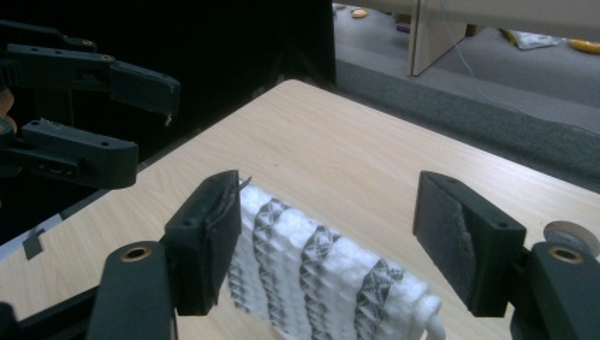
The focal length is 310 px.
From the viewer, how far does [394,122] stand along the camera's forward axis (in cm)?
51.7

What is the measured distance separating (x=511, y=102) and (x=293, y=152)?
1.408m

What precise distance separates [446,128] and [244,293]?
1.398 m

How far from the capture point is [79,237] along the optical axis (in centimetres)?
44.9

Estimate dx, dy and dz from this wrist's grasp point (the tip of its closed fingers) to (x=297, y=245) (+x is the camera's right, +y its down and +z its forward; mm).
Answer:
(-10, 33, 48)

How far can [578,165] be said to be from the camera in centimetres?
114.9

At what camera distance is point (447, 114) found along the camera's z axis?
1.464 meters

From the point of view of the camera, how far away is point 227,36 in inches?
49.10

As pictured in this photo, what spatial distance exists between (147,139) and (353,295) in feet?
4.056

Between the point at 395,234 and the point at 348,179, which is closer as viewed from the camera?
the point at 395,234

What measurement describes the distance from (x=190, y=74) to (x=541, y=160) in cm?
141.7

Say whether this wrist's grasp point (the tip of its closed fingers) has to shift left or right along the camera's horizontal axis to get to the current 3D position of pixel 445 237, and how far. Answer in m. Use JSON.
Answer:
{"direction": "right", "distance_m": 0.030}

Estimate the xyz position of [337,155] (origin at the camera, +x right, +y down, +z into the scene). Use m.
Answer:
(0.060, -0.023, 0.483)

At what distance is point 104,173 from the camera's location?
126 mm

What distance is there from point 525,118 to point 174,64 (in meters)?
1.498

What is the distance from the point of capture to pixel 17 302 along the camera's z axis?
390mm

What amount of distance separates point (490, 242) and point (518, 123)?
1.587 m

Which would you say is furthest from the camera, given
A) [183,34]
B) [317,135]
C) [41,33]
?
[183,34]

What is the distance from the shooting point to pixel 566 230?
0.341 m

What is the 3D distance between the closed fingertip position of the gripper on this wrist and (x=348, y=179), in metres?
0.339

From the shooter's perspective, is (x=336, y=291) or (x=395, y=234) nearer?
(x=336, y=291)

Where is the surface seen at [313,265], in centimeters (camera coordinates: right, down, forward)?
(0.7, 4.9, 15.7)

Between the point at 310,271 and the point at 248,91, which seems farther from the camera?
the point at 248,91

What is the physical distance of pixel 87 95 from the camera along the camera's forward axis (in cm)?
97.5

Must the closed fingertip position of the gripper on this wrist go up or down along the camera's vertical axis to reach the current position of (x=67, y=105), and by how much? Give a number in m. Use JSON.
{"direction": "up", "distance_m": 0.047}

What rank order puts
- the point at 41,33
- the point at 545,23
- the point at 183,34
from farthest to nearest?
the point at 545,23 → the point at 183,34 → the point at 41,33

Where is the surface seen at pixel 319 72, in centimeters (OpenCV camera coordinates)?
(9.4, -46.2, 146.7)
